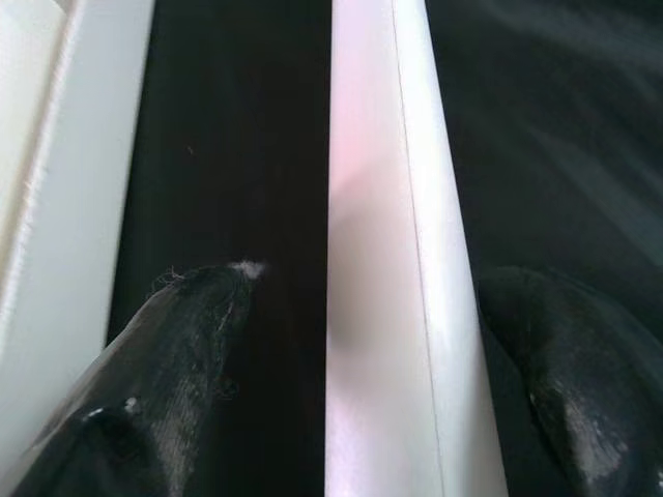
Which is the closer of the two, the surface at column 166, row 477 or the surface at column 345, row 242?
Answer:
The surface at column 166, row 477 is closest.
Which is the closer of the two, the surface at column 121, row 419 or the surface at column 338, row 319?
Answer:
The surface at column 121, row 419 is closest.
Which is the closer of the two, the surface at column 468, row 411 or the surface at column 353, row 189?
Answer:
The surface at column 468, row 411 is closest.
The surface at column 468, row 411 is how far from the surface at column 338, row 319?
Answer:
The distance is about 0.035 metres.
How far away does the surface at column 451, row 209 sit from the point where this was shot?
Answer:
The depth is 0.103 metres.
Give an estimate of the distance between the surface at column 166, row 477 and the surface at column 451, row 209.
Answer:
roughly 0.080 metres
